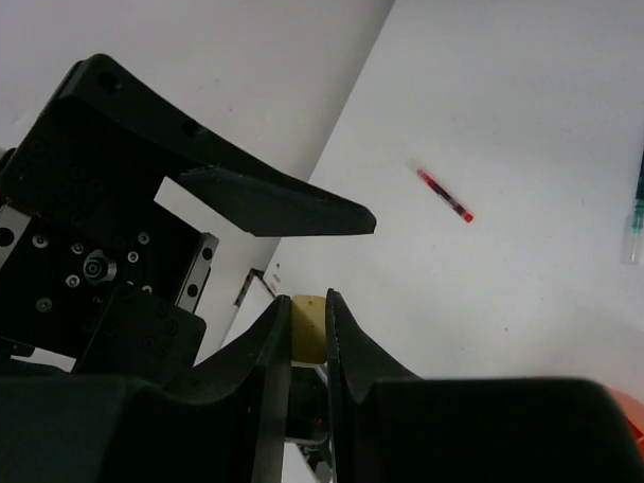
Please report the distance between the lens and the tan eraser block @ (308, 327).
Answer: About 13 cm.
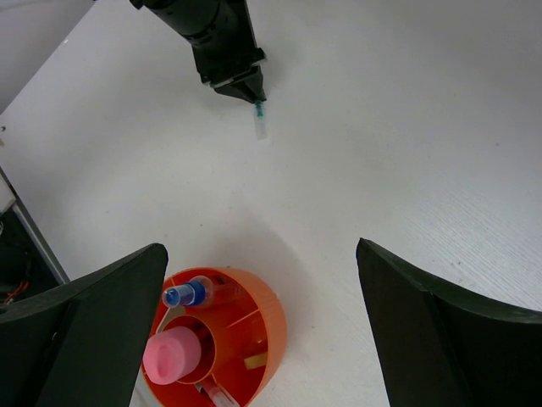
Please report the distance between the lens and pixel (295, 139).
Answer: About 44 cm.
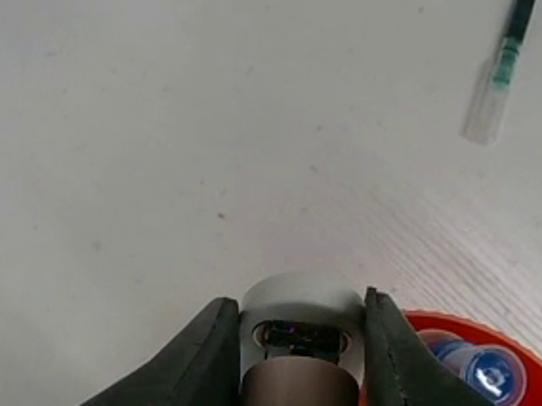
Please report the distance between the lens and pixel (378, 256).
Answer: About 35 cm.
